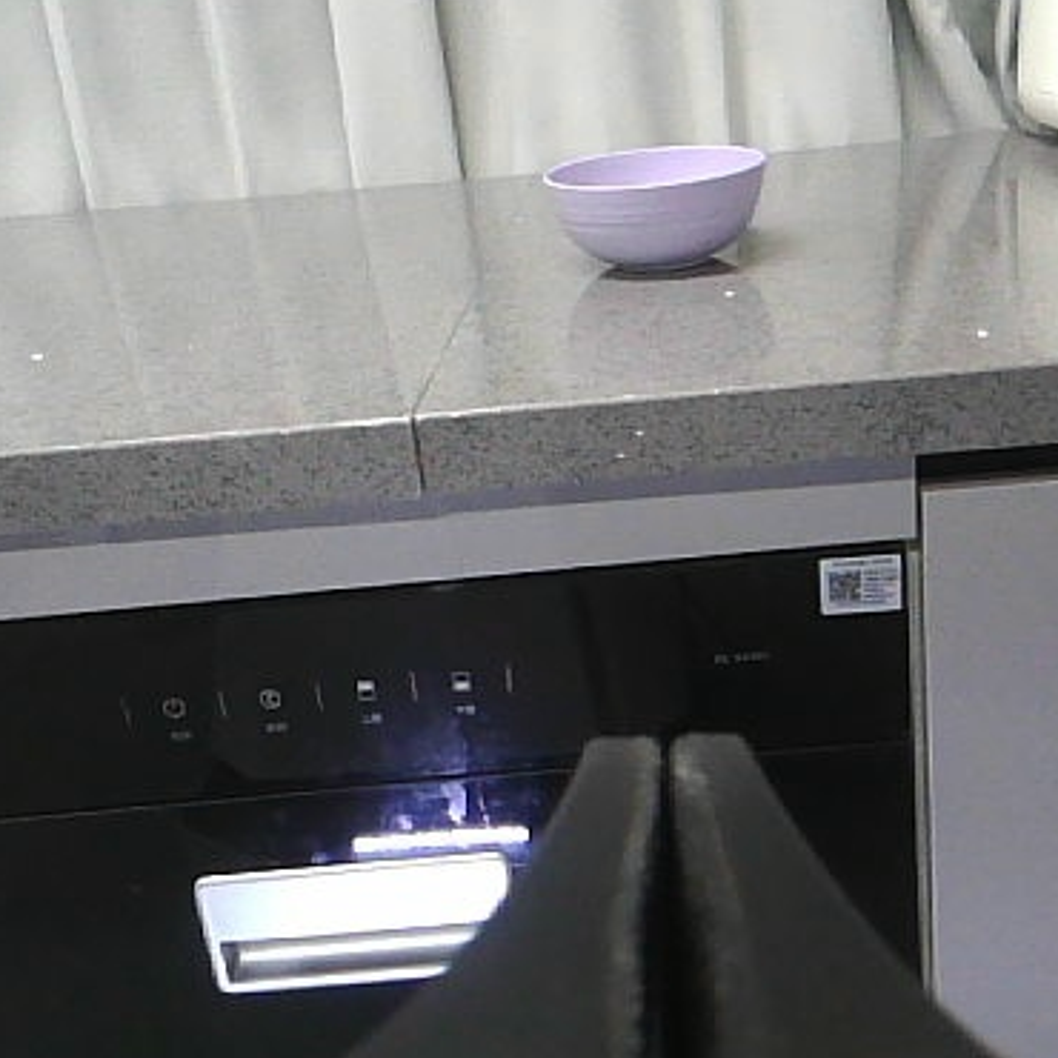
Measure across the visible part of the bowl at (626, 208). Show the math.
Physical size: about 11.4 cm
Edge pixels: (556, 208), (753, 208)
Size in the image = 753 - 556 = 197 px
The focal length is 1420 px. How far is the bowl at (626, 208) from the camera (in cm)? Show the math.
Depth = focal length * physical size / size in the image = 1420 * 11.4 / 197 = 82.2 cm
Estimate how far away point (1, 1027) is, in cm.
78.1
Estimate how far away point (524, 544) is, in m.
0.67
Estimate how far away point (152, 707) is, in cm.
70.8
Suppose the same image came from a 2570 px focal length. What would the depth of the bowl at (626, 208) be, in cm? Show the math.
Depth = focal length * physical size / size in the image = 2570 * 11.4 / 197 = 148.7 cm
